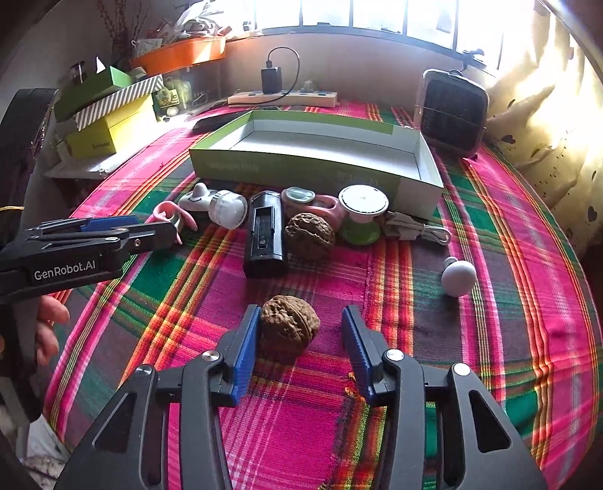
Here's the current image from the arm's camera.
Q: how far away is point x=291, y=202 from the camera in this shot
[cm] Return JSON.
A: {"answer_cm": 16.6}
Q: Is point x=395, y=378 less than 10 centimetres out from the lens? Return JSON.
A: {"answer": true}
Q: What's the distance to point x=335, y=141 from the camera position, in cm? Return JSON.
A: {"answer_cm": 27.9}
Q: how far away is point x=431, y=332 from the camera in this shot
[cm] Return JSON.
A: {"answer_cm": 11.8}
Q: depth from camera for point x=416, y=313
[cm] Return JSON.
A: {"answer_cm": 12.7}
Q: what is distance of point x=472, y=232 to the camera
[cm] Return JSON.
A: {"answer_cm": 17.3}
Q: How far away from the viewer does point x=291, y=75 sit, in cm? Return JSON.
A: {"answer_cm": 51.5}
